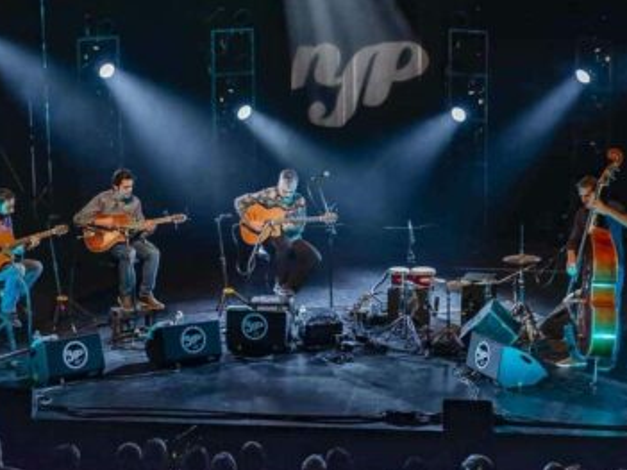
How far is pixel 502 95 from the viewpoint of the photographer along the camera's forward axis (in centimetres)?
1390

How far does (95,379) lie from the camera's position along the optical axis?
7.73 m

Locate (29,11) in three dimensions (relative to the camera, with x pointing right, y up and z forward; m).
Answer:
(-3.80, 2.99, 12.63)

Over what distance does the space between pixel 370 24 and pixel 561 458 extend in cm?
899

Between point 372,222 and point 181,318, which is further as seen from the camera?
point 372,222

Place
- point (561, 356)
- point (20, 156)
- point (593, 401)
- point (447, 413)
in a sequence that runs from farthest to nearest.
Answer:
point (20, 156), point (561, 356), point (593, 401), point (447, 413)

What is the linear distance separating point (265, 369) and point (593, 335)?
272 centimetres

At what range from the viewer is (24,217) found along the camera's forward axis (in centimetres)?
1327

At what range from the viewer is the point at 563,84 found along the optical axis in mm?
13706

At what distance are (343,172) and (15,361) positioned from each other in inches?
280

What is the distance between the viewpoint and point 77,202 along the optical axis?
13.5 m

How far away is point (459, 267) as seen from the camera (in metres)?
13.2

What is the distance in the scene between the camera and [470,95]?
1297cm

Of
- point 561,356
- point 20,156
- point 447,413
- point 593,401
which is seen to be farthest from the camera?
point 20,156

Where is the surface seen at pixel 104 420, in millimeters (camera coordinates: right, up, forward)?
(-1376, -1223, 6219)

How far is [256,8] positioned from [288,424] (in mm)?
8596

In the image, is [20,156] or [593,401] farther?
[20,156]

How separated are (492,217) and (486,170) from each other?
0.75 meters

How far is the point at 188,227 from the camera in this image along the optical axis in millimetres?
14281

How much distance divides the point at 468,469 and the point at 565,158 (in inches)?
356

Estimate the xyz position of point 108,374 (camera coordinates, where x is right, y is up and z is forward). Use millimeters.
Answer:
(-1723, -1168, 7924)

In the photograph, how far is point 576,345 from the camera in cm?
803

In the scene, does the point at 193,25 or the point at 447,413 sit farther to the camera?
the point at 193,25
